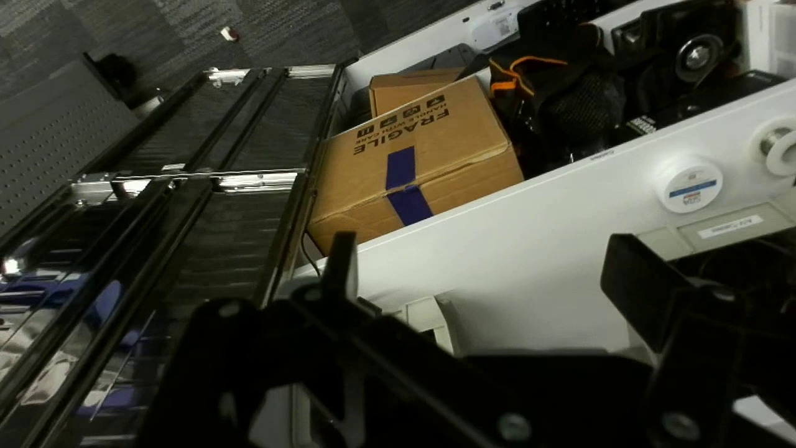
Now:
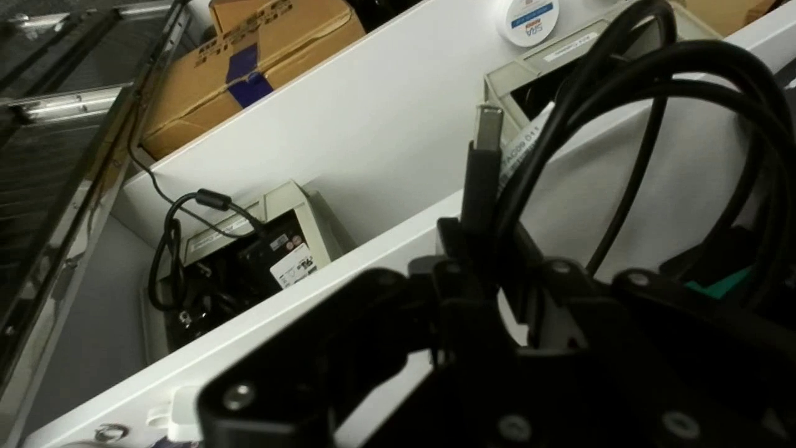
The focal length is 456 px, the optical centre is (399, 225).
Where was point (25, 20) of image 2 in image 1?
[214, 71]
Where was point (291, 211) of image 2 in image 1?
[430, 331]
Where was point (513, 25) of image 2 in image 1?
[672, 195]
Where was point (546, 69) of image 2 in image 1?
[701, 247]
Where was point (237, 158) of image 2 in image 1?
[389, 265]
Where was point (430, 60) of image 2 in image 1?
[580, 209]
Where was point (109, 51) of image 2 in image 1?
[282, 119]
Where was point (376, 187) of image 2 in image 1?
[504, 304]
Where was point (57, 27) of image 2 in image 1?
[239, 82]
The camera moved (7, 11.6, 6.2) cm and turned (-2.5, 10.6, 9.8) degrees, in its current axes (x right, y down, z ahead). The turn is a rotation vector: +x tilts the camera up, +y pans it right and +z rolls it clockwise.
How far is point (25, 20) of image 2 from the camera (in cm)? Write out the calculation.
In image 1: (214, 71)
Lens distortion: small
Corrected for the turn = (214, 71) rotated by (2.5, -10.6, -9.8) degrees = (73, 76)
Parallax in y = 76 − 20 = 56 px
Pixels from centre = 76 − 225 = -149 px
Depth = (focal length × move down − pixels from centre × move ahead) / parallax = (456 × 11.6 − (-149) × 6.2) / 56 = (5289.6 − (-923.8)) / 56 = 6213.4 / 56 = 111.0 cm
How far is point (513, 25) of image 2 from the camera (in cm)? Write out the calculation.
In image 1: (672, 195)
Lens distortion: small
Corrected for the turn = (672, 195) rotated by (2.5, -10.6, -9.8) degrees = (560, 143)
Parallax in y = 143 − 25 = 118 px
Pixels from centre = 143 − 225 = -82 px
Depth = (focal length × move down − pixels from centre × move ahead) / parallax = (456 × 11.6 − (-82) × 6.2) / 118 = (5289.6 − (-508.4)) / 118 = 5798 / 118 = 49.1 cm
